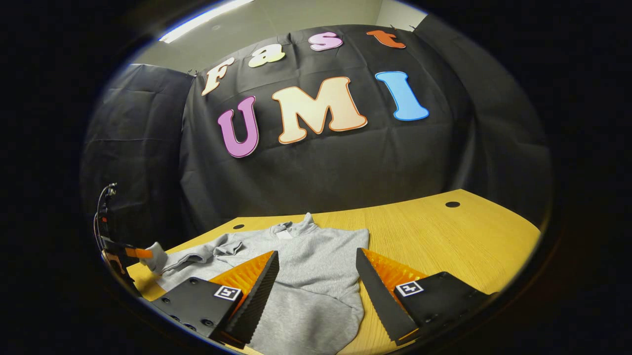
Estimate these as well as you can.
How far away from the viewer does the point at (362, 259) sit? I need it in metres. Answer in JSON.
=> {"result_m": 0.124}
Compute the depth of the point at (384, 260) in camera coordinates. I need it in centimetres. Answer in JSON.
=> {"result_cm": 11.0}
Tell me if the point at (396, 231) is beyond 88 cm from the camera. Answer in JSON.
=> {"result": false}
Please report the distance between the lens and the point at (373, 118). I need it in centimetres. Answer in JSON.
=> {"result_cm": 57.1}
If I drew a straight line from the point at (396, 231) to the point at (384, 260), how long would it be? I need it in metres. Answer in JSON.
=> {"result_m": 0.313}
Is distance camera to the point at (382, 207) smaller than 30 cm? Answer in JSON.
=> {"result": false}
